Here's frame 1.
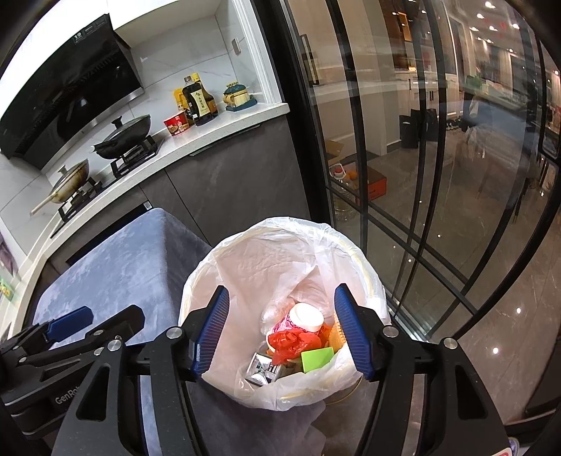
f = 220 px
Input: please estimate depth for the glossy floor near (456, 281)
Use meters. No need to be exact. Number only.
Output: 0.43
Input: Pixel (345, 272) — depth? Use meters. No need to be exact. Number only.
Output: 0.29
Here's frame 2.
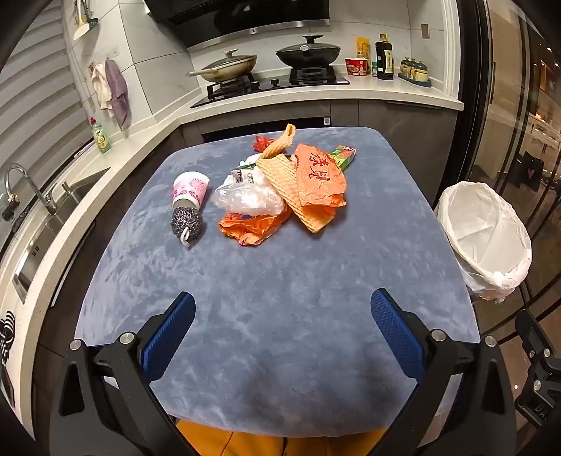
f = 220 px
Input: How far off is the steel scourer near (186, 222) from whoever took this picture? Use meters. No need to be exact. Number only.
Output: 0.32
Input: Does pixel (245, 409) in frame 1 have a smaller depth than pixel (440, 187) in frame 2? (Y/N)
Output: Y.
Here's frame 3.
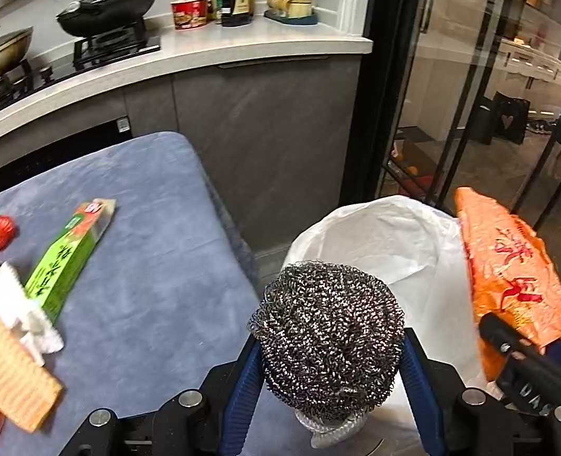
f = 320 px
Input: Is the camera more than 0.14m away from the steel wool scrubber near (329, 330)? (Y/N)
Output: N.
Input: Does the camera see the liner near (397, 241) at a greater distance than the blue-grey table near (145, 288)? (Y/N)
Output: Y.
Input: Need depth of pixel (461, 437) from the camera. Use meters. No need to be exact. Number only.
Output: 0.05
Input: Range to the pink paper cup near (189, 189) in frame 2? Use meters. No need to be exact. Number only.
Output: 0.38
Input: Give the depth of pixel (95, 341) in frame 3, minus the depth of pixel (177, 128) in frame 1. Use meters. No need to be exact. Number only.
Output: -0.68
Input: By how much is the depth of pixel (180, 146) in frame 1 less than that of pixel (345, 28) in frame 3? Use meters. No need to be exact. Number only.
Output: 0.12
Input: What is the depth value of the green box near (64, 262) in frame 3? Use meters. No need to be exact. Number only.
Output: 0.27
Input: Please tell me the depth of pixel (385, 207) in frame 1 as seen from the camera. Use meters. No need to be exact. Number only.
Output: 0.61
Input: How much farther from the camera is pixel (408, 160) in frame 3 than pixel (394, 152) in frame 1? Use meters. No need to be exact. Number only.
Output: 0.38
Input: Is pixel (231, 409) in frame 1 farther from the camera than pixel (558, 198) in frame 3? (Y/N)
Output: N.
